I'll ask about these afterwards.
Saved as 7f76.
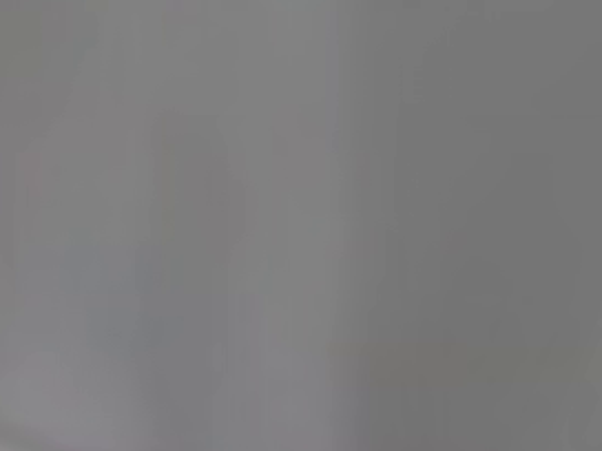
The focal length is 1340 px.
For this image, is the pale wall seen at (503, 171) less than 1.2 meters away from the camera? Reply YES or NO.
YES
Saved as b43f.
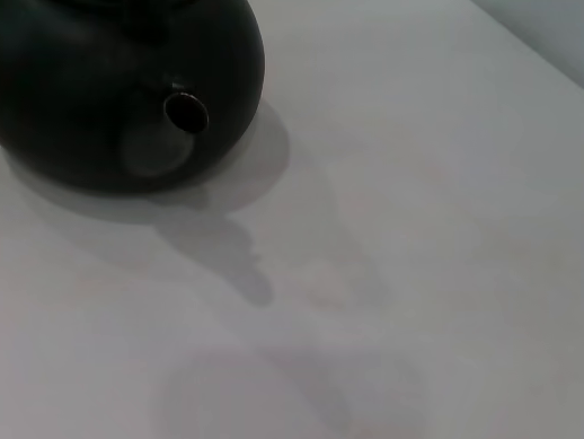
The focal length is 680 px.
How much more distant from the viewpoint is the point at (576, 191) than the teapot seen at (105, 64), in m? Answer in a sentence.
The point at (576, 191) is farther by 0.107 meters.
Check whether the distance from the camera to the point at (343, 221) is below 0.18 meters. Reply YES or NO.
NO
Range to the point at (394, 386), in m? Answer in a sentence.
That's 0.258 meters.
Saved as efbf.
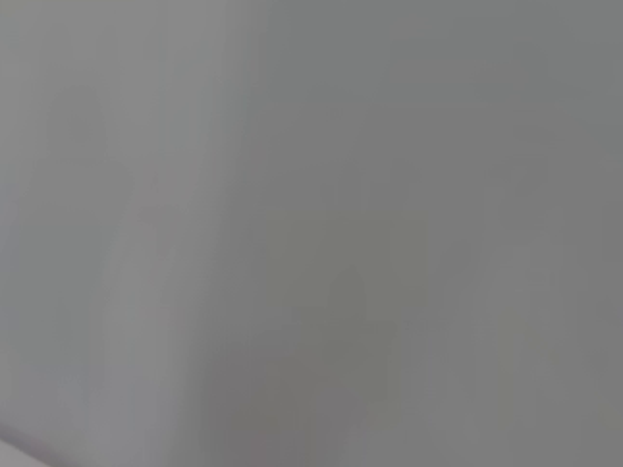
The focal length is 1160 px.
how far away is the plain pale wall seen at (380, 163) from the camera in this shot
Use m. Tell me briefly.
Roughly 0.471 meters.
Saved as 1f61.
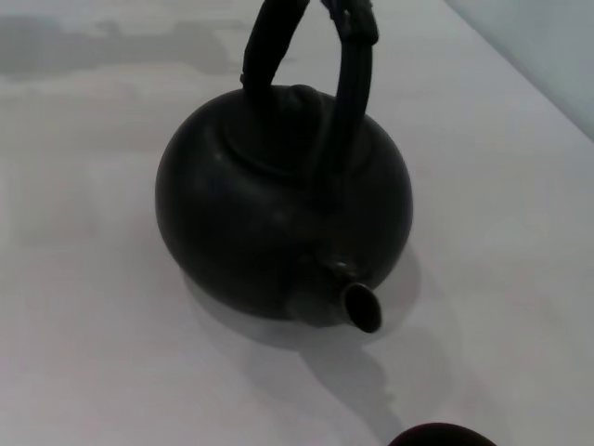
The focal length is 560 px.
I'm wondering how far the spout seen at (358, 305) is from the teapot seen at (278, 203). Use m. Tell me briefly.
roughly 0.058 meters
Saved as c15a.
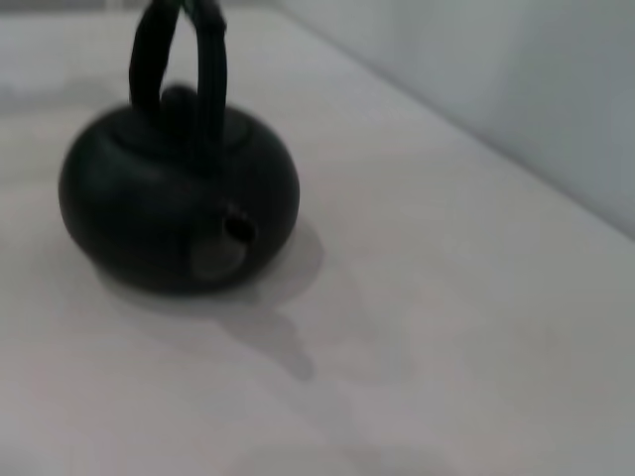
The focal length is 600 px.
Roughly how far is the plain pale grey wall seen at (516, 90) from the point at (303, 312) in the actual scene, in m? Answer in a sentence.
I get 0.267 meters.
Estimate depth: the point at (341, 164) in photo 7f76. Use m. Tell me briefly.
About 0.593 meters from the camera.
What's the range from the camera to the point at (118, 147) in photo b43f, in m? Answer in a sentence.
I'd say 0.262 meters.
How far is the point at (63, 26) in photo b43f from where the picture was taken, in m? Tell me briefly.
About 0.253 meters.
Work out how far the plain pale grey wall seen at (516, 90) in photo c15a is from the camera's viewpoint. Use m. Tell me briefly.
Depth: 0.473 meters.
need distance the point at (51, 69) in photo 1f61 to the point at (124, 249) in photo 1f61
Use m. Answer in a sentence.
The distance is about 0.189 meters.
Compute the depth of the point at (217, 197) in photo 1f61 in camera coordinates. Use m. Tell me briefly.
Roughly 0.239 meters.
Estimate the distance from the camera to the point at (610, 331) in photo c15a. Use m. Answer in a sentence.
It's roughly 0.341 meters from the lens.
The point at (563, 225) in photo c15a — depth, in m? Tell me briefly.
Approximately 0.425 meters.
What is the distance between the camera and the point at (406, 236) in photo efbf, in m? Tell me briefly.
Somewhere near 0.464 meters.
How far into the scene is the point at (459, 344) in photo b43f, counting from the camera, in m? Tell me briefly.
Approximately 0.276 meters.
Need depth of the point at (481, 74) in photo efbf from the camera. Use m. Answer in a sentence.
I'd say 0.438 meters.
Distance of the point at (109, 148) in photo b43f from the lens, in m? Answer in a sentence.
The camera is 0.263 meters from the point at (109, 148) in photo b43f.
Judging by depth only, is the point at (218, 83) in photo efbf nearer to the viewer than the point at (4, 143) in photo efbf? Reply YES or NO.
YES
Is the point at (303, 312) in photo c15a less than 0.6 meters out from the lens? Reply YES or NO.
YES
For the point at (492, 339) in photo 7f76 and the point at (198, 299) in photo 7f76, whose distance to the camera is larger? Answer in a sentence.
The point at (198, 299) in photo 7f76 is the more distant one.
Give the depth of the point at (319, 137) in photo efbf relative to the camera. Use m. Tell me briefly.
About 0.491 meters from the camera.
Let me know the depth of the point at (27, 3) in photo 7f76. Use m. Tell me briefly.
Maybe 0.756 meters.
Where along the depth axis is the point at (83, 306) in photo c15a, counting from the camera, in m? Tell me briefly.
Looks like 0.319 meters.
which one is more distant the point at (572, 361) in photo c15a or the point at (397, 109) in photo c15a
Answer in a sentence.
The point at (397, 109) in photo c15a lies farther out.
